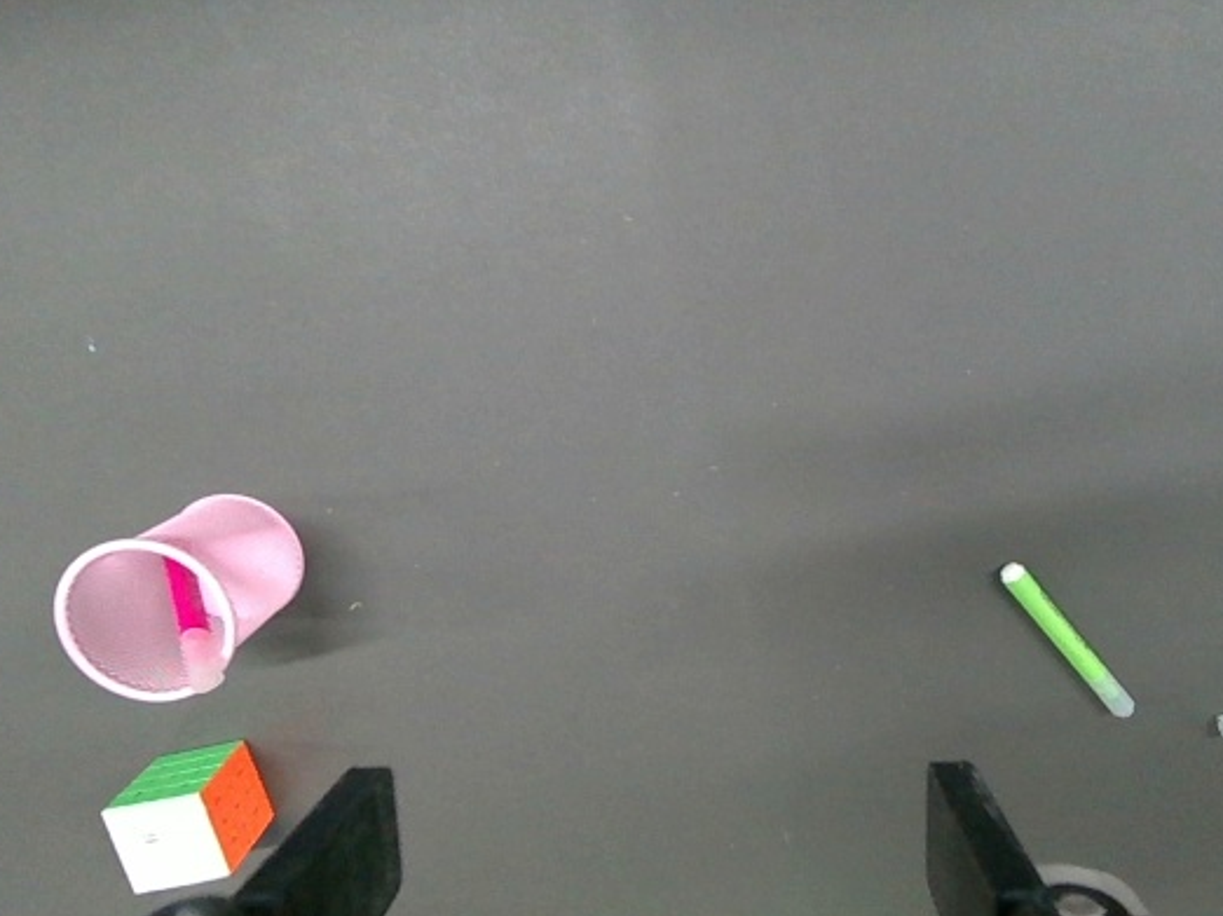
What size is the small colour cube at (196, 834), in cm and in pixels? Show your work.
Real span ≈ 8.7 cm
Opposite edges: (164, 755), (215, 879)
Apparent span = √((215 − 164)² + (879 − 755)²) = 134 px
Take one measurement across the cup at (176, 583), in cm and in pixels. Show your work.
Real span ≈ 8.6 cm
Opposite edges: (152, 528), (219, 678)
Apparent span = √((219 − 152)² + (678 − 528)²) = 164 px
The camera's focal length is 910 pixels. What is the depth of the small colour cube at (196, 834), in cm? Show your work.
Depth = focal length × real span / apparent span = 910 × 8.7 / 134 = 59.1 cm
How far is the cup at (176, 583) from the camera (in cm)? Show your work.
Depth = focal length × real span / apparent span = 910 × 8.6 / 164 = 47.7 cm
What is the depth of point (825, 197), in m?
0.508
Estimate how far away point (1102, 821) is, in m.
0.616
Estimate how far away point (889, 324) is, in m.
0.527
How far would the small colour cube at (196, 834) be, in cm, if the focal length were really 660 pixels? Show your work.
Depth = focal length × real span / apparent span = 660 × 8.7 / 134 = 42.9 cm
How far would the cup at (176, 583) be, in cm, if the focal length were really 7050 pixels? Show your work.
Depth = focal length × real span / apparent span = 7050 × 8.6 / 164 = 369.7 cm
